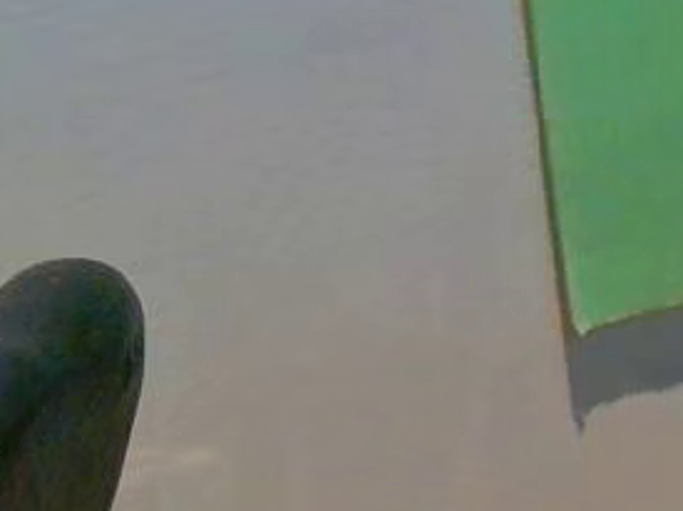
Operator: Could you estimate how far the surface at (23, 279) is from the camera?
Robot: approximately 4 in
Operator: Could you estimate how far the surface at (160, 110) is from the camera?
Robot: approximately 11 in
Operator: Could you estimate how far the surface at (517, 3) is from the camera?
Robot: approximately 11 in
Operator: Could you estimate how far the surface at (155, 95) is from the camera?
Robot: approximately 11 in
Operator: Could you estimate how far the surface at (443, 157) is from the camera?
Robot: approximately 11 in
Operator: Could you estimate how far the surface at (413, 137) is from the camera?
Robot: approximately 11 in
